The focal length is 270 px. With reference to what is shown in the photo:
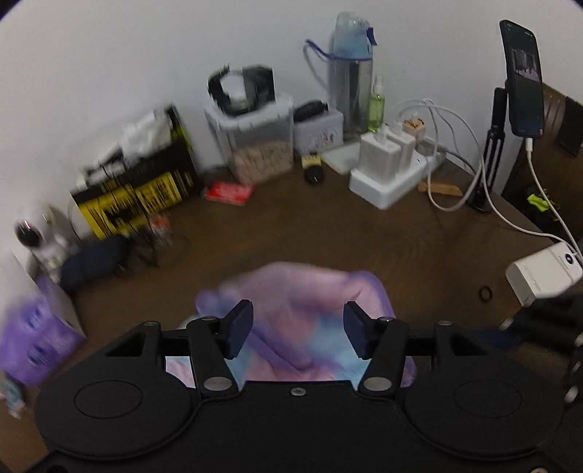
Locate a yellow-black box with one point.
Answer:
(139, 189)

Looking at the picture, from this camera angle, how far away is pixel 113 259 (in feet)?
0.940

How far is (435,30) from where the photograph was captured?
0.436 m

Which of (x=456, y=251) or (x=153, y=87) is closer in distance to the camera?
(x=456, y=251)

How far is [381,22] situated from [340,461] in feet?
1.980

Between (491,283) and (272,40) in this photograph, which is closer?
(491,283)

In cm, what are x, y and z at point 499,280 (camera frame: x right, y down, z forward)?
(22.4, 4.5, 24.2)

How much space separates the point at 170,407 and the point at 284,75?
483 millimetres

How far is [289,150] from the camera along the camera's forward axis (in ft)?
1.266

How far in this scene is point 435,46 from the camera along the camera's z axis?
1.534ft

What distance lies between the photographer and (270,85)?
326mm

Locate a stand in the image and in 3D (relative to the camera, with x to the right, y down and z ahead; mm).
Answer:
(497, 124), at (268, -156, 271)

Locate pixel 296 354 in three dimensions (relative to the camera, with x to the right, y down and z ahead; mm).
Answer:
(-2, 94, 210)

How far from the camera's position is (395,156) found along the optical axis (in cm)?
31.4

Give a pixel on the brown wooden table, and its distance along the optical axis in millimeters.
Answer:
[364, 237], 296 millimeters

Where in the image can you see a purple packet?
(33, 342)

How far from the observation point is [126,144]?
28.4 cm

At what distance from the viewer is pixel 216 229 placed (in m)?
0.316

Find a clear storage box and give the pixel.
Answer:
[255,138]

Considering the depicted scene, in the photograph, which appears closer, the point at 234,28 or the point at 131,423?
the point at 131,423

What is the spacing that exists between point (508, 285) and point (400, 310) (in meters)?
0.143

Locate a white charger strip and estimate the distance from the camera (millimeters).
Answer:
(394, 167), 319 millimeters

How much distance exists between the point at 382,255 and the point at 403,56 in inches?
18.64
